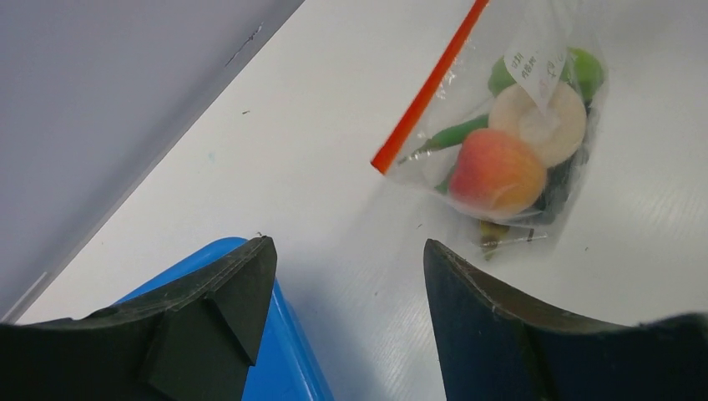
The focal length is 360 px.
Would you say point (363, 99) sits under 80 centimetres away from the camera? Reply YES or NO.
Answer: YES.
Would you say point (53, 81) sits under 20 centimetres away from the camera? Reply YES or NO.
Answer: NO.
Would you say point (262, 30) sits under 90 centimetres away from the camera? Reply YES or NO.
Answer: YES.
